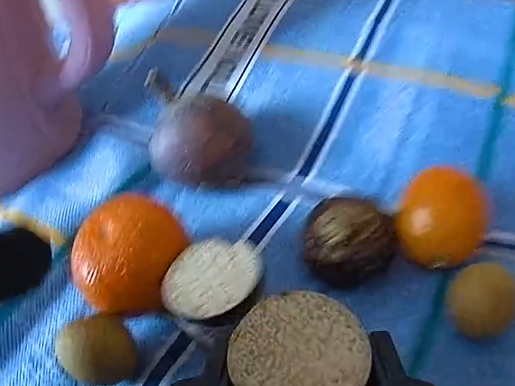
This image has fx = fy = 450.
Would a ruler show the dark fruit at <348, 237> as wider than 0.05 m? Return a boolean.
false
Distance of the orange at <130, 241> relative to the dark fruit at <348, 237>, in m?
approximately 0.08 m
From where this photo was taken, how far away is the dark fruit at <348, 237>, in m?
approximately 0.16 m
